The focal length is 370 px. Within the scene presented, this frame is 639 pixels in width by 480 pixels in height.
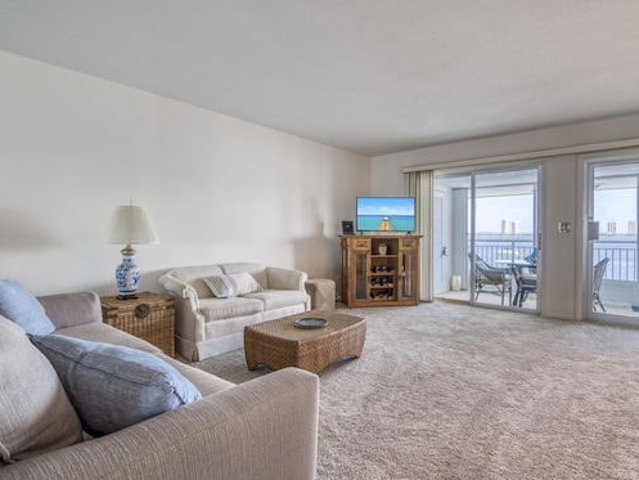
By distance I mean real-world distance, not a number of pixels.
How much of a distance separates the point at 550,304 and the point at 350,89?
148 inches

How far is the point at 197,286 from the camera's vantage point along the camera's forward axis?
12.4 feet

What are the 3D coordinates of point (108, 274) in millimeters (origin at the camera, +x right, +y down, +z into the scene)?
(-1942, 316, 3399)

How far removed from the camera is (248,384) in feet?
3.51

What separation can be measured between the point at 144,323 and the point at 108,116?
1909mm

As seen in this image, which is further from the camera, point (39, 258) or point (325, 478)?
point (39, 258)

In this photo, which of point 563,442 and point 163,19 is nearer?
point 563,442

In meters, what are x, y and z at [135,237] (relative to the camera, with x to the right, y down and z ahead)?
(-1.51, -0.02, 3.03)

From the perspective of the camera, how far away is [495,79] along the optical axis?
326 cm

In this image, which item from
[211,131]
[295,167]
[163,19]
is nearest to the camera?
[163,19]

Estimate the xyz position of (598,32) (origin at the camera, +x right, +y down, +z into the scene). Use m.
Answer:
(1.87, -1.39, 2.50)

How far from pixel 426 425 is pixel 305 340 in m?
0.91

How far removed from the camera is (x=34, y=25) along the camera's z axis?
2.43 meters

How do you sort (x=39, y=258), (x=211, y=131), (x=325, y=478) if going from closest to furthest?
(x=325, y=478) → (x=39, y=258) → (x=211, y=131)

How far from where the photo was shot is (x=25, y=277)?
2933mm

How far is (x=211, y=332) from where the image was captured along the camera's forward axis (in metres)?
3.24

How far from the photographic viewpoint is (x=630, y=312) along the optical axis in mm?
4613

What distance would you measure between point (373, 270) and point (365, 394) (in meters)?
3.22

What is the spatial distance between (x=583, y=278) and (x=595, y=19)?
3.29 meters

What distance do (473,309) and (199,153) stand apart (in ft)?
13.7

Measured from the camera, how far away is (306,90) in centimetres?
352

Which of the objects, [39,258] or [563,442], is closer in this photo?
[563,442]

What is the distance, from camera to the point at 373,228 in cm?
569
